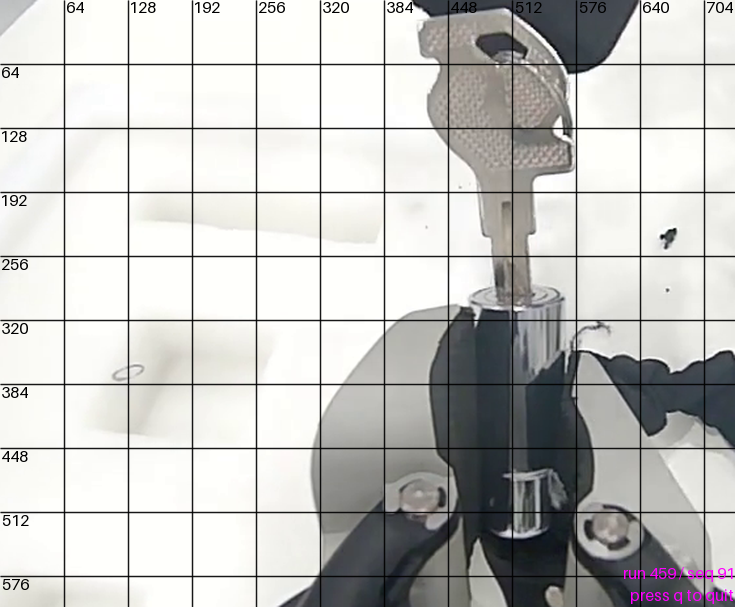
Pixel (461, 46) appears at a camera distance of 10.2 cm.
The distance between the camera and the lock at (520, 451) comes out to 11.3 cm.
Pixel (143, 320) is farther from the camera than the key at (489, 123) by 14.8 cm.
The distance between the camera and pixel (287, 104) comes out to 39.0 cm.
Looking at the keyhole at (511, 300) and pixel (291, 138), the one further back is pixel (291, 138).
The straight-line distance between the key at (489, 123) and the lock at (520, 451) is 5.8 cm.
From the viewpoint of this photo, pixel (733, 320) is 26.3 cm away.
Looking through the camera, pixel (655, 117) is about 36.6 cm away.
